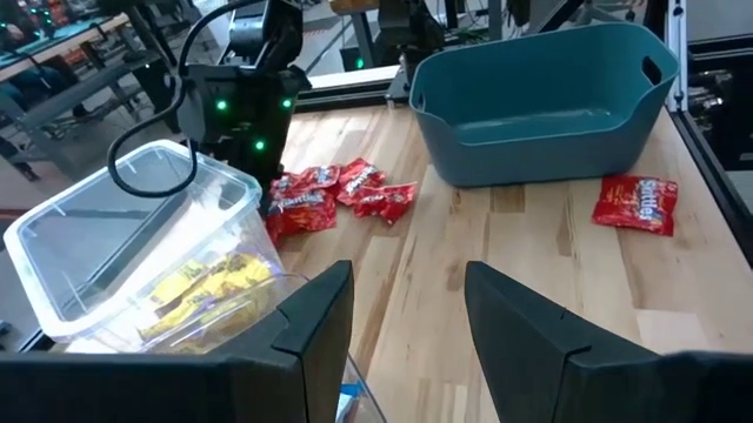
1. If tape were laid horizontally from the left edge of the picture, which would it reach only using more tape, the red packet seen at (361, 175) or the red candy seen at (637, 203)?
the red candy
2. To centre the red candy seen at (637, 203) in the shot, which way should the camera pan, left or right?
right
